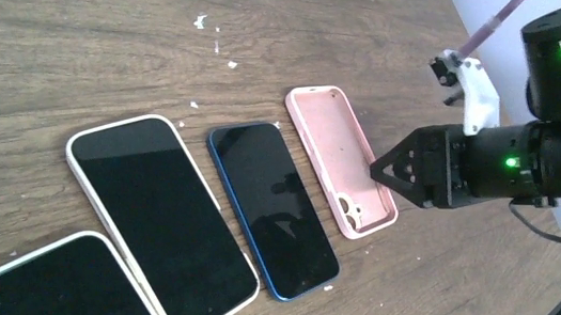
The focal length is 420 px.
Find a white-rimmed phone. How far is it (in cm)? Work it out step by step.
Position in the image: (137, 173)
Edge pixels: (117, 246), (211, 192)
Span in the image = √((211 - 117)² + (246 - 192)²) = 108 px
True span ≈ 7.6 cm
Depth = focal length × true span / span in the image = 420 × 7.6 / 108 = 29.6 cm
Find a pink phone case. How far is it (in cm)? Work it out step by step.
Position in the image: (332, 136)
Edge pixels: (310, 87), (374, 231)
Span in the image = √((374 - 310)² + (231 - 87)²) = 158 px
True span ≈ 15.4 cm
Depth = focal length × true span / span in the image = 420 × 15.4 / 158 = 40.9 cm
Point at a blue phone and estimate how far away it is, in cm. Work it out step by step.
Position in the image: (286, 237)
Edge pixels: (236, 125), (310, 289)
Span in the image = √((310 - 236)² + (289 - 125)²) = 180 px
True span ≈ 14.7 cm
Depth = focal length × true span / span in the image = 420 × 14.7 / 180 = 34.3 cm
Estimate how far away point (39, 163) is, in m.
0.26
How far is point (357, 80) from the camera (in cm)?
47.1
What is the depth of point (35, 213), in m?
0.25
